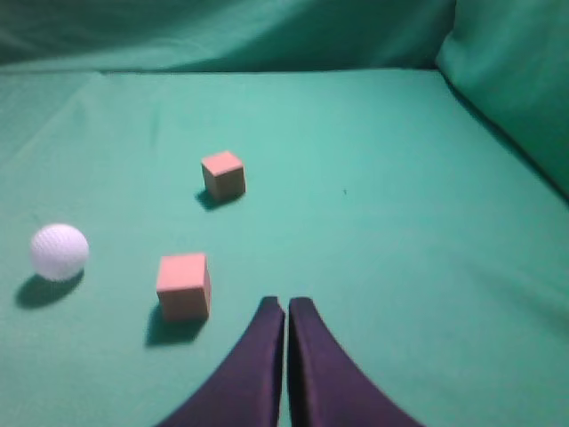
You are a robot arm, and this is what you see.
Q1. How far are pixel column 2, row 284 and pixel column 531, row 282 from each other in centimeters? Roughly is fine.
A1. 36cm

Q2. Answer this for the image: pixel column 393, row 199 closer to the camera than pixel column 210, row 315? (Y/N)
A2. N

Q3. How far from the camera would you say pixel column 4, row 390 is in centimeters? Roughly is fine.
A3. 24cm

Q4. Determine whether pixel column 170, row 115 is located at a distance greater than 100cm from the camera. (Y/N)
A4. N

